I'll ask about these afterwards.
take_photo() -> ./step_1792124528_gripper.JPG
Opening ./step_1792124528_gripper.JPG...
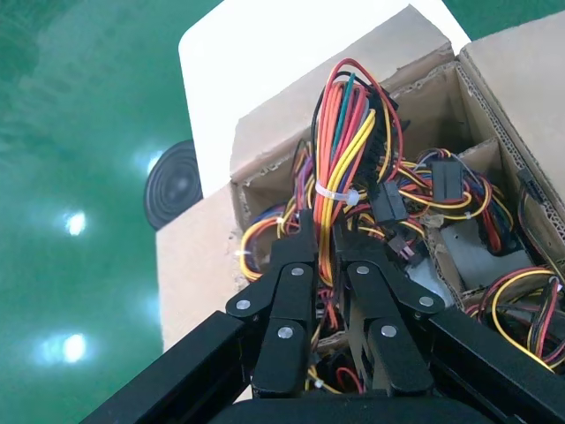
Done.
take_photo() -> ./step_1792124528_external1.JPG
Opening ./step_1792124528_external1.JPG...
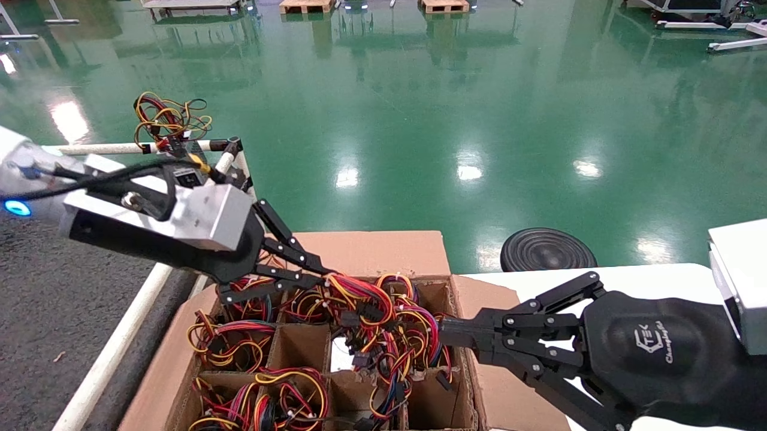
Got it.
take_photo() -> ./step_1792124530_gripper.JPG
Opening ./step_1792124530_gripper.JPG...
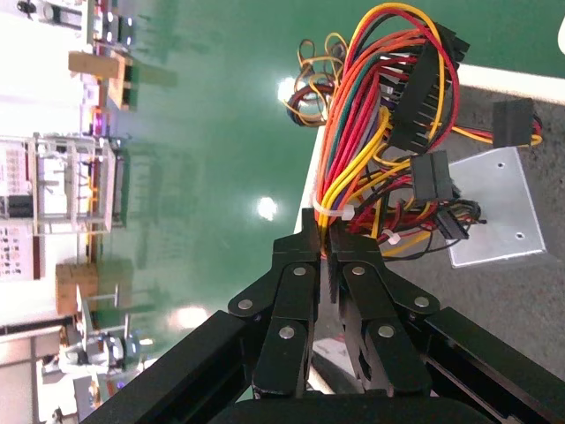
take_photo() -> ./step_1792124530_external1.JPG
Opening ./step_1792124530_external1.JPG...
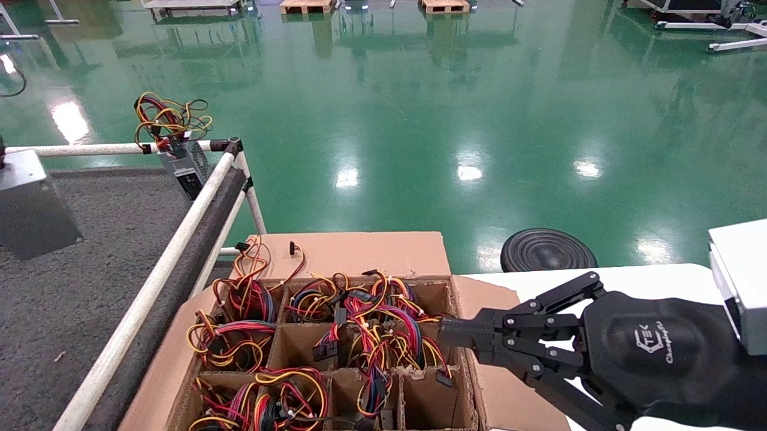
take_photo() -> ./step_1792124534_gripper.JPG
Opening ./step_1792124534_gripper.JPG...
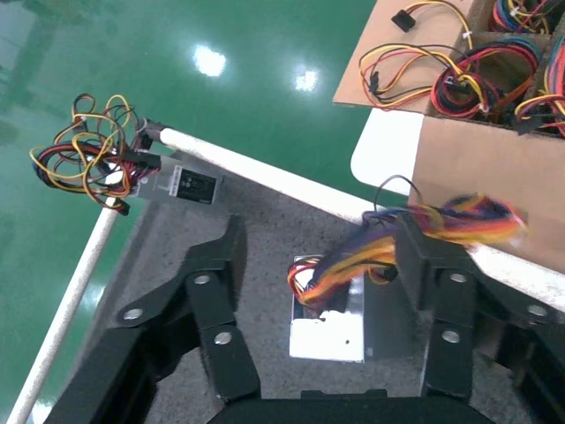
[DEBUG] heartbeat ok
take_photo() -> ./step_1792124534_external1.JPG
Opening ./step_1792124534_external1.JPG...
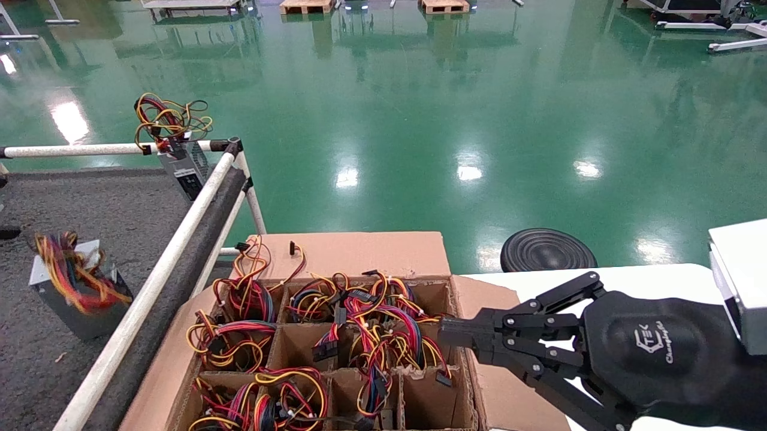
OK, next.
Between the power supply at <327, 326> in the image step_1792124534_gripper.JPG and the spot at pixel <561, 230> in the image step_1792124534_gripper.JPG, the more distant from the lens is the power supply at <327, 326> in the image step_1792124534_gripper.JPG.
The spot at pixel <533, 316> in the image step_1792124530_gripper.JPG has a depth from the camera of 528 mm.
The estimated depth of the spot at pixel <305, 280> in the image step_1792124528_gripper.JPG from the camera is 120 mm.
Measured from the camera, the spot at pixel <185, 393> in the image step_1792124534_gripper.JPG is 586 mm away.
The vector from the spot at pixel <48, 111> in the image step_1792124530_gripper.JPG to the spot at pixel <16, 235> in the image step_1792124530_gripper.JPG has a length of 2024 mm.
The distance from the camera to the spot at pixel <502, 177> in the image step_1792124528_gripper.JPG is 325 mm.
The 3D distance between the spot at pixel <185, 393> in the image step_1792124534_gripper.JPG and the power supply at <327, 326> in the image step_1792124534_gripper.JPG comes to 271 mm.
